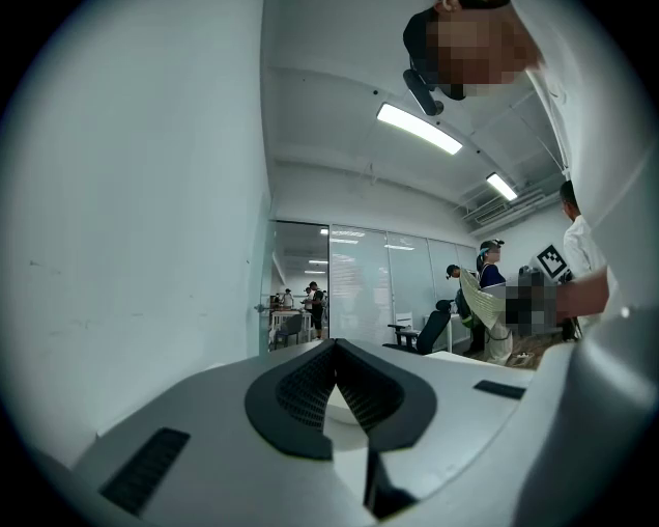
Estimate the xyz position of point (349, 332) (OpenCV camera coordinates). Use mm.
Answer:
(319, 1099, 2354)

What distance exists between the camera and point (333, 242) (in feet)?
8.68

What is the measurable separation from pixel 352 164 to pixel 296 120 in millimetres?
1213

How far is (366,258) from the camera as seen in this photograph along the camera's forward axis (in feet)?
8.92

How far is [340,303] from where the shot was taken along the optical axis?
2.43 meters

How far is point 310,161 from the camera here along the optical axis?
2.43 meters

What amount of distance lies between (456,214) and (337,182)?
3664 mm

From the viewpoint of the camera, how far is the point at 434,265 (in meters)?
3.08

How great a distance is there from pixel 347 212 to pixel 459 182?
274.3 cm

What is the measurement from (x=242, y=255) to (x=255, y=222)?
1.560ft

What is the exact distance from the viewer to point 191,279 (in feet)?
1.72

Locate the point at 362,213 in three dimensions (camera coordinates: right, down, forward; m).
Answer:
(0.629, -0.974, 2.899)

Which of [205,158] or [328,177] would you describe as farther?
[328,177]

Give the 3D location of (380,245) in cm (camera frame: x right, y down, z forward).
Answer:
(96.9, -34.4, 285.4)

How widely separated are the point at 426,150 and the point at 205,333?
143.01 inches

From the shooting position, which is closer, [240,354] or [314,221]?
[240,354]

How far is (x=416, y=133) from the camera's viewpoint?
53.25 inches

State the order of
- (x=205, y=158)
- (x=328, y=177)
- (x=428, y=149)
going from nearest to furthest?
(x=205, y=158) < (x=428, y=149) < (x=328, y=177)

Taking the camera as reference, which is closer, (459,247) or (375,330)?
(375,330)

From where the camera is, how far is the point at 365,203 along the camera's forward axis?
297.3 centimetres

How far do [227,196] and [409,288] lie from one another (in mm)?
3061

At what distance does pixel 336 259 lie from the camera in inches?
101.70

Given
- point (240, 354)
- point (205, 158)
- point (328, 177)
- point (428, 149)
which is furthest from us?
point (328, 177)
